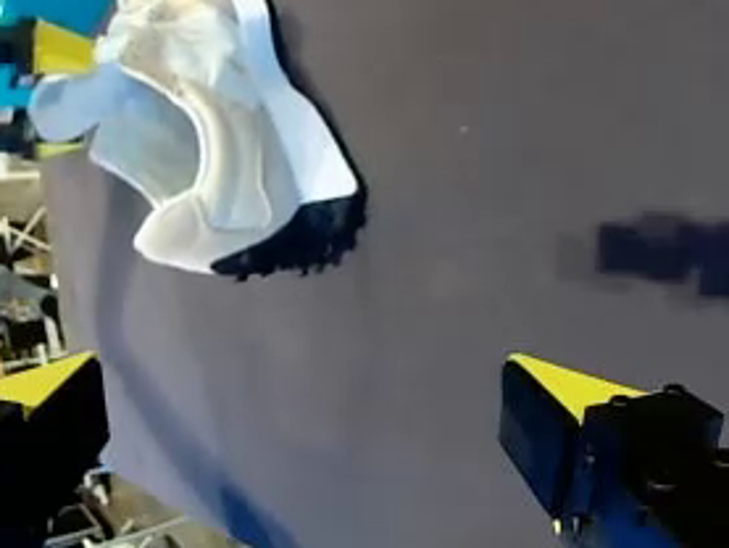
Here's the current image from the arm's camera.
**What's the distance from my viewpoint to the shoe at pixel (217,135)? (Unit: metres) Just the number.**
0.292

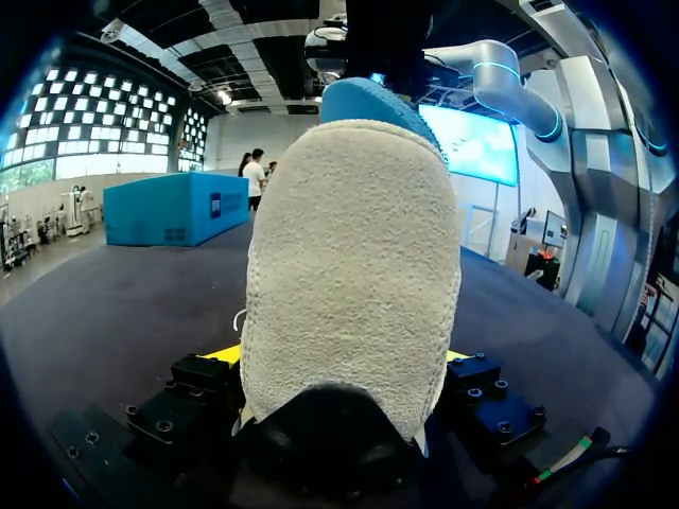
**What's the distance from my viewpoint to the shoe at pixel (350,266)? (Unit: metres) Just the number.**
0.063

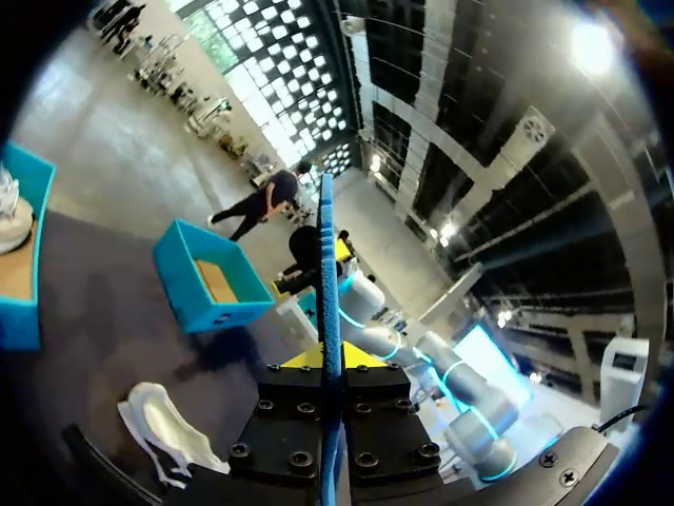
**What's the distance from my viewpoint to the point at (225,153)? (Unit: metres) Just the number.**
5.964

